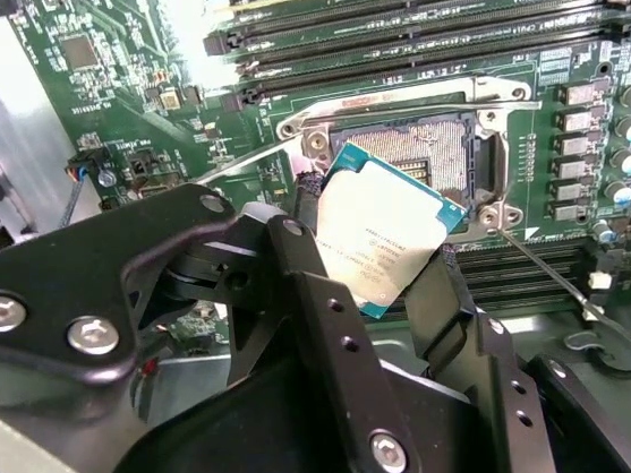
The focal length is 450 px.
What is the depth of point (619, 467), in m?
0.087
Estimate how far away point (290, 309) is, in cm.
8.8
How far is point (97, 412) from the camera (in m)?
0.062
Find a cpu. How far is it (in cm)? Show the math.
Pixel: (374, 235)
Opposite edges: (318, 203), (424, 266)
Span in the image = sqrt((424 - 318)^2 + (266 - 203)^2) = 123 px
Physical span: about 4.3 cm
Depth = focal length * physical span / span in the image = 450 * 4.3 / 123 = 15.7 cm
